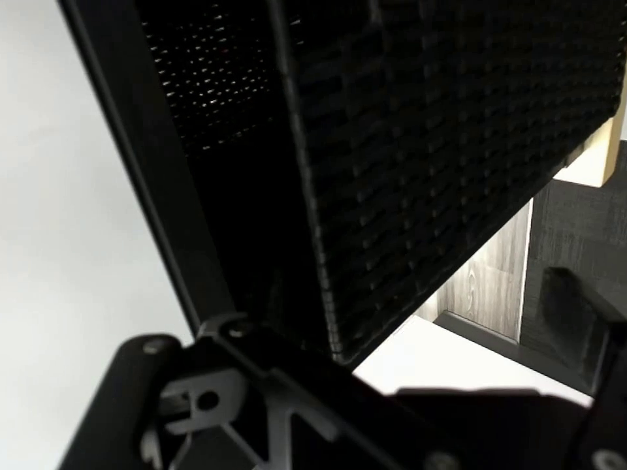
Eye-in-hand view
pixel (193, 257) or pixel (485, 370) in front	pixel (193, 257)
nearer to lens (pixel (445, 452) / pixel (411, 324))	pixel (445, 452)
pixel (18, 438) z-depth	14.2 cm
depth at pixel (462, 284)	189.2 cm
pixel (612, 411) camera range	8.0 cm
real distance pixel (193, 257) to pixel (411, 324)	210.8 cm
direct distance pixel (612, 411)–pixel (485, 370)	192.2 cm
